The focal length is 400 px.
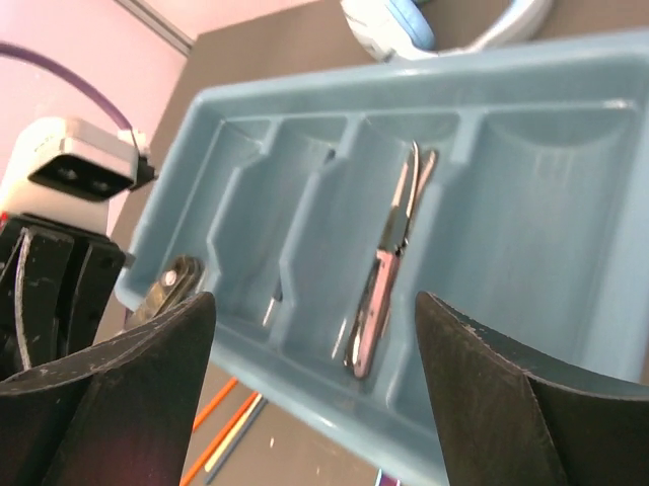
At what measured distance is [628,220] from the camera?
0.206 meters

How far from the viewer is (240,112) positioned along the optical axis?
51.2 centimetres

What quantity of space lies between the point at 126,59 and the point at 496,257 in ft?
2.666

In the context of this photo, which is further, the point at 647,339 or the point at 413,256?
the point at 413,256

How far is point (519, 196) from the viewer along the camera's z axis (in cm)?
32.3

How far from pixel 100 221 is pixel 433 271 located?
0.743 feet

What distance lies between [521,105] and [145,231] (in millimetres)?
439

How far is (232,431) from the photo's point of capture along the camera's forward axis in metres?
0.432

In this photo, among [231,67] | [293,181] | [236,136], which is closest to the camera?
[293,181]

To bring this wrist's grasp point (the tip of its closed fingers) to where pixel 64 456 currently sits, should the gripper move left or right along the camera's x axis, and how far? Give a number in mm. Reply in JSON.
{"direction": "left", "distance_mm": 38}

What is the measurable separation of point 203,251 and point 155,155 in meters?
0.325

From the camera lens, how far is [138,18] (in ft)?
2.588

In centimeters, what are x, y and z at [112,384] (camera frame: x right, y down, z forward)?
(-4.1, 2.7, 7.6)

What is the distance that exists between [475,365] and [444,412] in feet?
0.099

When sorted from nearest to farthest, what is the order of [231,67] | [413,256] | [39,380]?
[39,380] → [413,256] → [231,67]

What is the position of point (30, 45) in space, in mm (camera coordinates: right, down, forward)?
(-507, -349, 680)

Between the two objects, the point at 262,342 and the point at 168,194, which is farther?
the point at 168,194

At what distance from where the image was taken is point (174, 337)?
107 millimetres

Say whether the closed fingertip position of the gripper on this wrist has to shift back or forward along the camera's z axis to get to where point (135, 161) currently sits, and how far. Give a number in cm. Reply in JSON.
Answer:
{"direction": "forward", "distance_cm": 7.2}

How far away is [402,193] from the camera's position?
15.41 inches

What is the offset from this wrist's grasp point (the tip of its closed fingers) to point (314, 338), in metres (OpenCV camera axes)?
(-0.005, 0.069, 0.233)

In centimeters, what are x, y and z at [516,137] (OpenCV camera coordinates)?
(15.9, -9.1, 32.7)

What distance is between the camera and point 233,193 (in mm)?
445

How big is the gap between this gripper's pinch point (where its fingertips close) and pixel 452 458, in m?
0.068

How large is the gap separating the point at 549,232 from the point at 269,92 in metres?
0.317

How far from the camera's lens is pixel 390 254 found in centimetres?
37.3

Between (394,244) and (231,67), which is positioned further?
(231,67)
